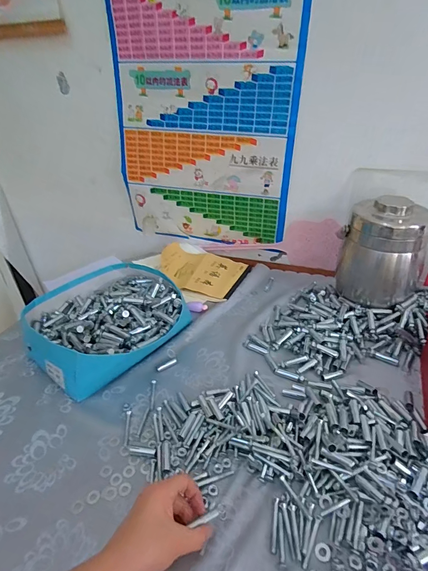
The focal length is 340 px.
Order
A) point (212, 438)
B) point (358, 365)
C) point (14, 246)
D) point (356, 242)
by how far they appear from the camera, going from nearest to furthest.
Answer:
point (212, 438)
point (358, 365)
point (356, 242)
point (14, 246)

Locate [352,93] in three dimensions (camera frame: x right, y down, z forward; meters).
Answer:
(0.291, -0.404, 0.711)

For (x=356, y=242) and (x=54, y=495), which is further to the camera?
(x=356, y=242)

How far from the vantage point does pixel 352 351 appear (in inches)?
24.60

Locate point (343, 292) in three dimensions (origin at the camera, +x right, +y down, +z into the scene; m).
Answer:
(0.284, 0.015, 0.738)

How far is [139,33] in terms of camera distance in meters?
0.78

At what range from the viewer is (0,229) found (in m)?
1.22

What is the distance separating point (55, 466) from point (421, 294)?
729mm

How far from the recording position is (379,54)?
0.67m

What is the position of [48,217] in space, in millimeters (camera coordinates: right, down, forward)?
(-602, -248, 1229)

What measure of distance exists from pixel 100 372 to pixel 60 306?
221mm

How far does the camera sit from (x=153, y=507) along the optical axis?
0.35 m

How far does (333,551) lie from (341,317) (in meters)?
0.41

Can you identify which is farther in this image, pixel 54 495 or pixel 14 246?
pixel 14 246

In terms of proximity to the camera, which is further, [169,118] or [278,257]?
[278,257]

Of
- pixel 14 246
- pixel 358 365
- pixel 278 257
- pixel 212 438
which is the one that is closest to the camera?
pixel 212 438

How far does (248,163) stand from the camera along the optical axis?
0.83m

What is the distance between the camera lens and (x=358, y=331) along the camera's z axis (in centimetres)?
66.5

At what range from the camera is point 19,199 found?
1194mm

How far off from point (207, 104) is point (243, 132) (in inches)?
4.31

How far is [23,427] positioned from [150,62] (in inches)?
32.00

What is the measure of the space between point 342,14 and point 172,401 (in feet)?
2.54

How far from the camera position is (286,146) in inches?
30.79
